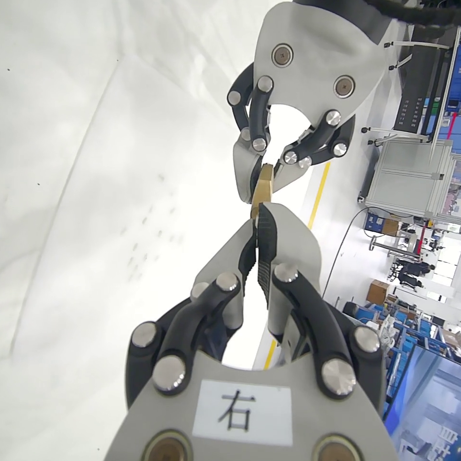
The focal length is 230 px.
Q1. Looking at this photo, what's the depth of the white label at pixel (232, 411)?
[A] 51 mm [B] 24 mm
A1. [A]

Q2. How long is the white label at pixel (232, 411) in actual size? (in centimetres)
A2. 2.2 cm

